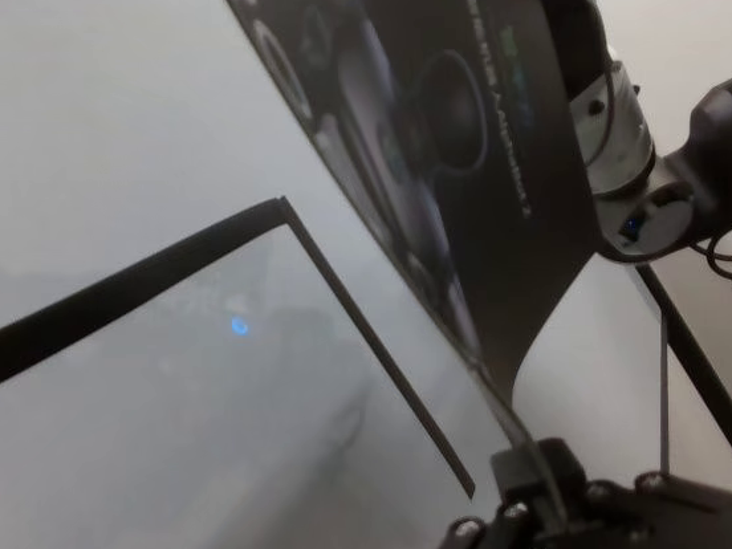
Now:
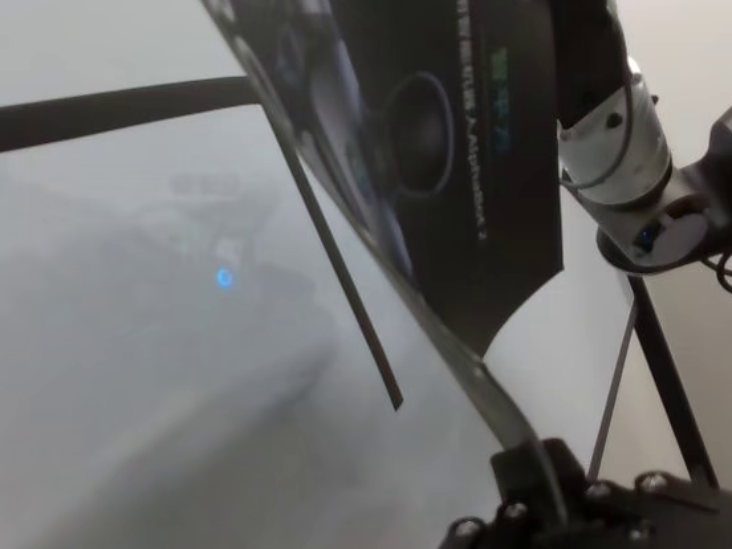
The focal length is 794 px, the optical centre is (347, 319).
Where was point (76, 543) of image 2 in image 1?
out of view
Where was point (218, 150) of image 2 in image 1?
[257, 279]
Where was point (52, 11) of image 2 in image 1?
[87, 187]
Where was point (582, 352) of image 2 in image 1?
[627, 383]
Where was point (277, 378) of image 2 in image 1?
[354, 496]
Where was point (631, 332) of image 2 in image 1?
[667, 348]
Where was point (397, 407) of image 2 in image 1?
[471, 495]
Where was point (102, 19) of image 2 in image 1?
[132, 181]
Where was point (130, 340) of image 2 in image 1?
[213, 497]
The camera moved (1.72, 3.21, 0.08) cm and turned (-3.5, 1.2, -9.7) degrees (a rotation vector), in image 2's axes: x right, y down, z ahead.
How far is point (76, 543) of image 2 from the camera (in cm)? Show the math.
Match in image 1: out of view, so can't triangulate
Depth ~ 27.0 cm
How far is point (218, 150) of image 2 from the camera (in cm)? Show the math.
Match in image 1: (257, 279)
Lens distortion: small
With the camera's turn undone = (257, 279) rotated by (3.5, -1.2, 9.7) degrees = (252, 214)
Shift in y = 214 - 150 = 64 px
Pixels from centre = 214 - 319 = -105 px
Depth = (focal length * move down - pixels from centre * move ahead) / shift = (794 * 3.21 - (-105) * 0.08) / 64 = (2548.74 - (-8.4)) / 64 = 2557.14 / 64 = 40.0 cm
